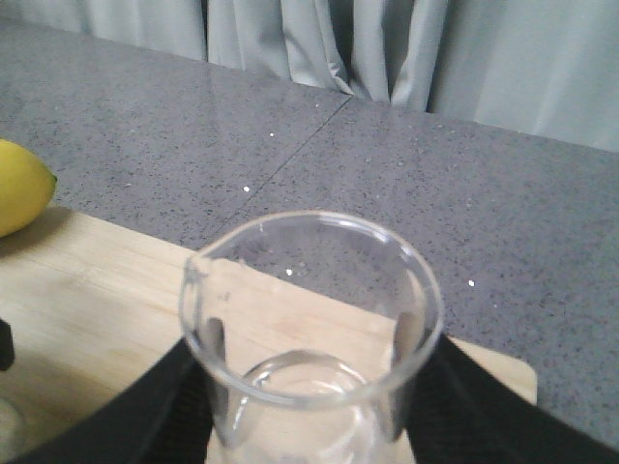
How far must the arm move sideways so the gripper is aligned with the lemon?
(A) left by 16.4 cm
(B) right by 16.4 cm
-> A
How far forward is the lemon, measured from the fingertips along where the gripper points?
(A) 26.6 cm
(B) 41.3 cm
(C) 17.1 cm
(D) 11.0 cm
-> C
